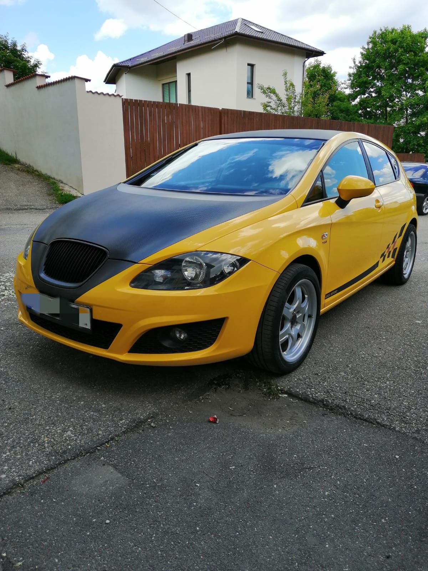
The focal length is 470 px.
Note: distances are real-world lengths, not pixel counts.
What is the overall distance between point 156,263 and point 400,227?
305 cm

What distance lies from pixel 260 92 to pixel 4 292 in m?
20.8

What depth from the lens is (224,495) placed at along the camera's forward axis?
6.25 ft

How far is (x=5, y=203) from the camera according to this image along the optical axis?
9.74 metres

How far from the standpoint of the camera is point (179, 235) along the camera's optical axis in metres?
2.51

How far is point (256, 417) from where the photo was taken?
248 cm

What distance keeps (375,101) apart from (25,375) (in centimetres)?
4463

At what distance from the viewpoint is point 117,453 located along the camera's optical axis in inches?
84.7

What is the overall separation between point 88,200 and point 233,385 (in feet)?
5.10

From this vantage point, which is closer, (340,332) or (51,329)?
(51,329)

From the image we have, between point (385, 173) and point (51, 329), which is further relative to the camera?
point (385, 173)

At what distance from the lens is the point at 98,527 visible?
1.73 metres

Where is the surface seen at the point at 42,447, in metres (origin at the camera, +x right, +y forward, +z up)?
(-0.79, 2.17, -0.74)

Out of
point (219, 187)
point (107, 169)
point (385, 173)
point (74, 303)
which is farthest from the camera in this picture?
point (107, 169)

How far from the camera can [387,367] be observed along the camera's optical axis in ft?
10.2

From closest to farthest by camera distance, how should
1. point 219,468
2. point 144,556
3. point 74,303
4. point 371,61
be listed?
1. point 144,556
2. point 219,468
3. point 74,303
4. point 371,61

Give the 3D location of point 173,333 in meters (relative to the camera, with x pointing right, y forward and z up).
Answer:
(-0.21, 2.46, -0.25)

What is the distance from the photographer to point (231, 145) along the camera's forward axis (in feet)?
12.2

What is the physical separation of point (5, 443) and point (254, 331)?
135 centimetres

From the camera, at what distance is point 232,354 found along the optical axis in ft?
8.42

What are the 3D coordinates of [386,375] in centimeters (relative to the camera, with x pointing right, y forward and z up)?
(109, 300, -57)

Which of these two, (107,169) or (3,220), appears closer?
(3,220)

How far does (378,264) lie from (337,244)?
117 centimetres
